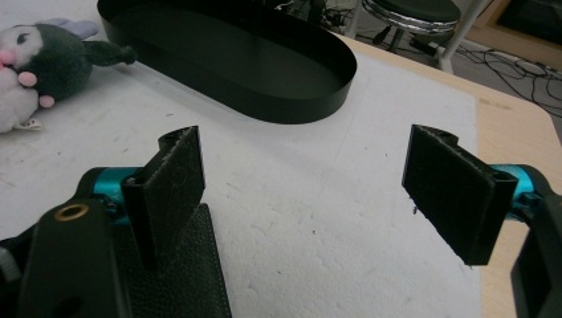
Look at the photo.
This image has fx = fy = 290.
Please report the distance between the lens and the spot at [447, 84]. I need it in centimeters. 39.1
What's the depth of the spot at [505, 20] in this frame, in centimeters? 199.3
What distance is the spot at [45, 117] from the camera at, in centimeters? 22.9
please estimate depth for the spot at [321, 21]
I need it in centimeters. 184.7
From this vantage point, how far off is the spot at [504, 122], in centimeters? 34.9
Distance of the spot at [222, 305] from the lens, in centimeters? 15.5
How far is the spot at [139, 60] from me, looking through this camera, in centimeters? 29.0
